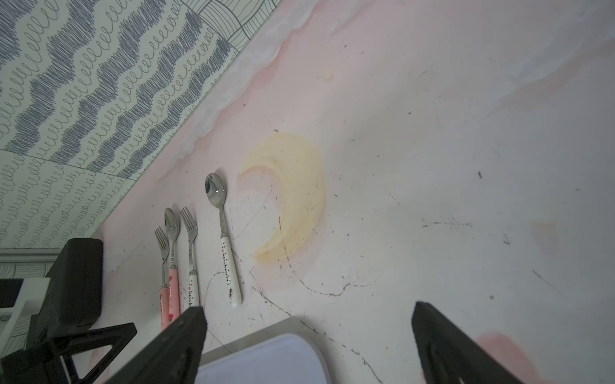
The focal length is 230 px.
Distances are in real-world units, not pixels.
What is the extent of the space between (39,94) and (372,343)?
0.579m

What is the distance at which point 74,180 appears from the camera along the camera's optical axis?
50.9cm

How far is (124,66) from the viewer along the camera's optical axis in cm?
37.6

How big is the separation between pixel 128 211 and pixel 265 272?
461 mm

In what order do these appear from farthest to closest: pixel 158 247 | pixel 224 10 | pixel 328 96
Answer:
pixel 158 247
pixel 224 10
pixel 328 96

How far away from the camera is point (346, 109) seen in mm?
243

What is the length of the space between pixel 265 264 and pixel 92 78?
41.6 centimetres

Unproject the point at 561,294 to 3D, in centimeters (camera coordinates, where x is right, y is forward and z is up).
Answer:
(14.6, 13.2, -5.5)

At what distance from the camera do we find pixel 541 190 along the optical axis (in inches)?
5.71

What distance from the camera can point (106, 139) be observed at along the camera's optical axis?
1.522ft

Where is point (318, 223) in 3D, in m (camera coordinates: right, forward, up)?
(0.011, 0.233, -0.030)

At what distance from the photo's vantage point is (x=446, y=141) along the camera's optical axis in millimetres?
182

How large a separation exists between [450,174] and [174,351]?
19.4cm

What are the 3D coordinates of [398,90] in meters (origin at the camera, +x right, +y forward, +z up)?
(0.087, 0.215, 0.091)

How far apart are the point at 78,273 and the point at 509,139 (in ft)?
2.490

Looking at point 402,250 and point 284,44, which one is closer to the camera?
point 402,250

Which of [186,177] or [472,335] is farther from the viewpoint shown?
[186,177]

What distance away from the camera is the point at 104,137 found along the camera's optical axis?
457 millimetres

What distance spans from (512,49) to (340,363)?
268mm

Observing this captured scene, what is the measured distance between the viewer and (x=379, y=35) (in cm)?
24.0

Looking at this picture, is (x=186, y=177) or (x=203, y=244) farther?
(x=186, y=177)

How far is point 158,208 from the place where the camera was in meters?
0.447

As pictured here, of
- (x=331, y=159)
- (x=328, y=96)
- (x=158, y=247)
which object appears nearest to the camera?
(x=331, y=159)
